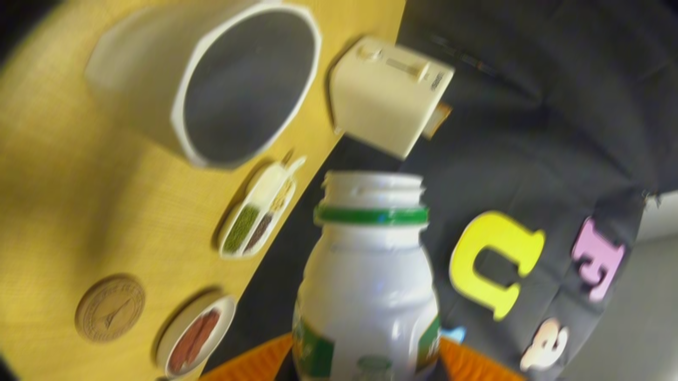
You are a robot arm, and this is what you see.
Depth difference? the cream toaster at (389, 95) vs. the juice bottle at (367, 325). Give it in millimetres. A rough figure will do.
268 mm.
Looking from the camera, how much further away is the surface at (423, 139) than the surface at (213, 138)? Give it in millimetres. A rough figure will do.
617 mm.
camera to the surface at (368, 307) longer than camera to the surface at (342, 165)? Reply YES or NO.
NO.
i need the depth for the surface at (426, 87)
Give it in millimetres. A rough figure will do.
325 mm.
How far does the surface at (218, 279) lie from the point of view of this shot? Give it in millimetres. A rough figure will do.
387 mm.
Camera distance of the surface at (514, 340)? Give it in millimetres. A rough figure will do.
606 mm.
